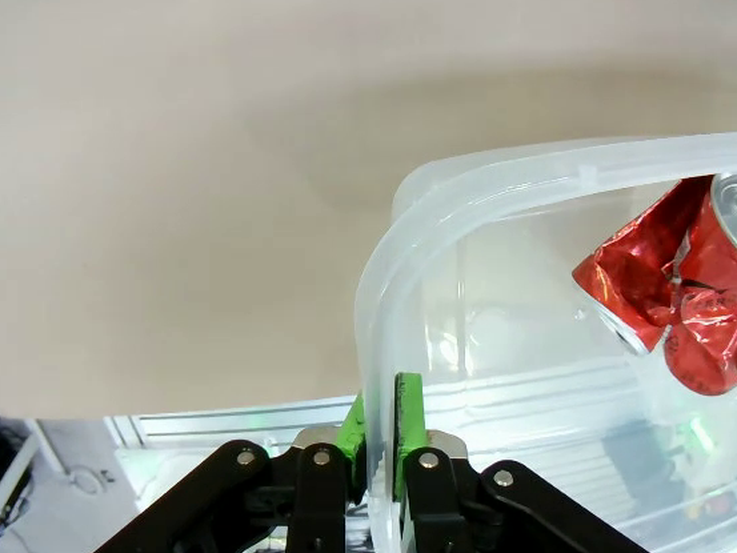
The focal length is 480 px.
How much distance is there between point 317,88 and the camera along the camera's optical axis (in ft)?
0.988

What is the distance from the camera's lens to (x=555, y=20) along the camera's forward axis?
0.937 feet

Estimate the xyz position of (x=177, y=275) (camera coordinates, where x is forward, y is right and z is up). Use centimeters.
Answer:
(35.2, -14.6, 0.1)

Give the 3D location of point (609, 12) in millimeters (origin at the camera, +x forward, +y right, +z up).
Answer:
(282, 174, 191)

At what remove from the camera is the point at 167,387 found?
39.7 centimetres

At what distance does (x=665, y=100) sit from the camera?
1.017 feet

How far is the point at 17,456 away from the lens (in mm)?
1401

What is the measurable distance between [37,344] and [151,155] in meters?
0.222

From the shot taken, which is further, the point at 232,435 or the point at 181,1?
the point at 232,435

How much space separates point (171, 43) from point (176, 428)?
1.651 feet

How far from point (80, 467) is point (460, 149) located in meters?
1.966

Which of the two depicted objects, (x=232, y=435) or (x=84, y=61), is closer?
(x=84, y=61)

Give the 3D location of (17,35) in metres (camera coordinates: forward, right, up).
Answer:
(0.261, -0.261, 0.183)

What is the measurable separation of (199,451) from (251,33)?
1.778 feet

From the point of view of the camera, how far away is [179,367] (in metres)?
0.388

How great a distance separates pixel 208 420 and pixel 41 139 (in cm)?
42.2

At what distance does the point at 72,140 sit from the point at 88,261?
0.323ft

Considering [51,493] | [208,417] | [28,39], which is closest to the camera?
[28,39]

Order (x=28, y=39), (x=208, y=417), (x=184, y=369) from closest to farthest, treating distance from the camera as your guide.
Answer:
(x=28, y=39)
(x=184, y=369)
(x=208, y=417)

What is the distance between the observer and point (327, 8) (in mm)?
279

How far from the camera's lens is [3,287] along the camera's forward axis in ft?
1.136

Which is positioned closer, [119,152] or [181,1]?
[181,1]

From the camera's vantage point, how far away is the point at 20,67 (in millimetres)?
272
